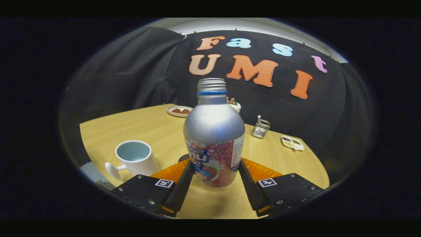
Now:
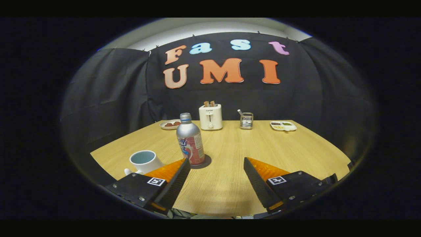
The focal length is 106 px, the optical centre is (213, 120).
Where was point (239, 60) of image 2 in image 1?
[275, 64]
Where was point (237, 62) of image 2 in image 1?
[273, 66]
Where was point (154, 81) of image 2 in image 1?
[178, 64]
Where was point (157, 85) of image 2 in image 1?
[180, 68]
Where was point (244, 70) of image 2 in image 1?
[277, 75]
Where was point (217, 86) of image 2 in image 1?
[242, 84]
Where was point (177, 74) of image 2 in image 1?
[205, 62]
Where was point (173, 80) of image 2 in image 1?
[198, 67]
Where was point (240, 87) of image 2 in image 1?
[266, 91]
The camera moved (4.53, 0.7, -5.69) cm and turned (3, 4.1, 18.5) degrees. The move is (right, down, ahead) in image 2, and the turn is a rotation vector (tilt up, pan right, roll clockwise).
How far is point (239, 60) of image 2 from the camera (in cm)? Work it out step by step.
Same point in image 1: (275, 64)
Lens distortion: too large to triangulate
Estimated depth ≈ 76.4 cm
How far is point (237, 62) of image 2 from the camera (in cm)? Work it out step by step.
Same point in image 1: (273, 66)
Lens distortion: too large to triangulate
Estimated depth ≈ 77.3 cm
